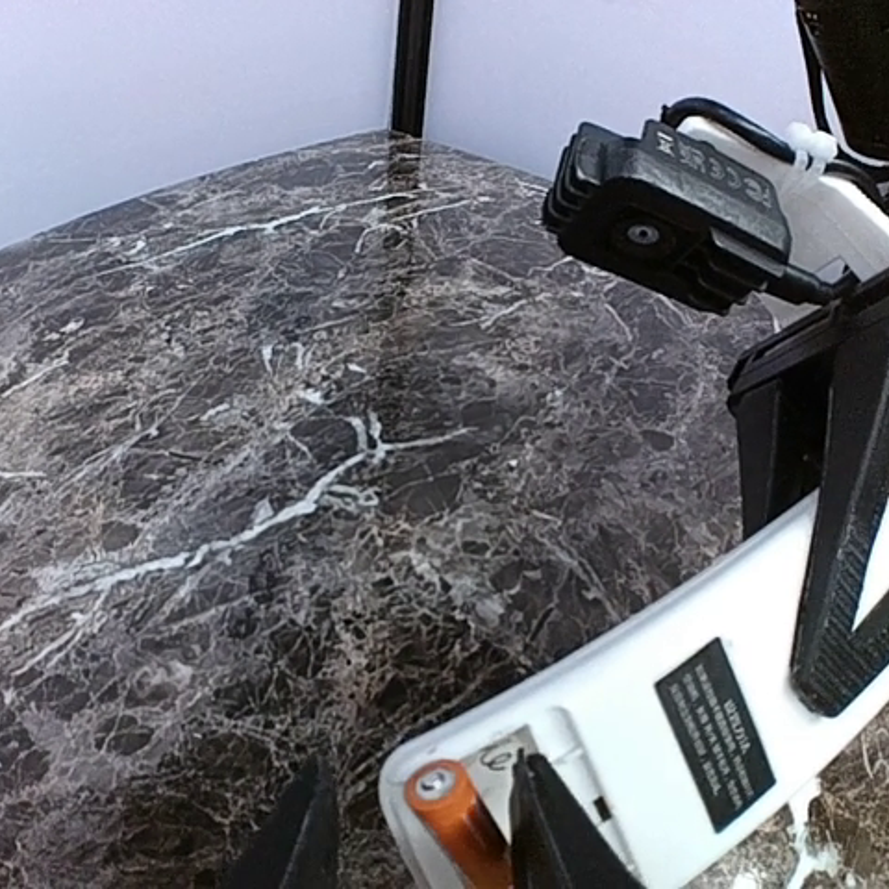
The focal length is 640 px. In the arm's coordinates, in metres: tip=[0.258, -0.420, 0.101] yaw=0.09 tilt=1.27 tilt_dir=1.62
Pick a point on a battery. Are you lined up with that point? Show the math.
Battery: pixel (439, 791)
Going straight down, the gripper lands at: (425, 783)
Error right in the picture ~ 0.002 m
Error up in the picture ~ -0.003 m
Picture right, in the arm's axes = (cos(yaw), sin(yaw)) = (cos(0.09), sin(0.09)) = (0.996, 0.090)
Picture up, in the arm's axes = (-sin(yaw), cos(yaw)) = (-0.090, 0.996)
Move = error right * picture right + error up * picture up = 0.002 * (0.996, 0.090) + (-0.003) * (-0.090, 0.996) = (0.002, -0.003) m
New position = tip + move = (0.258, -0.420) + (0.002, -0.003) = (0.260, -0.423) m
Distance to move = sqrt(0.002**2 + (-0.003)**2) = 0.004 m
Lined up (within 0.02 m)? 0.004 < 0.02, so yes
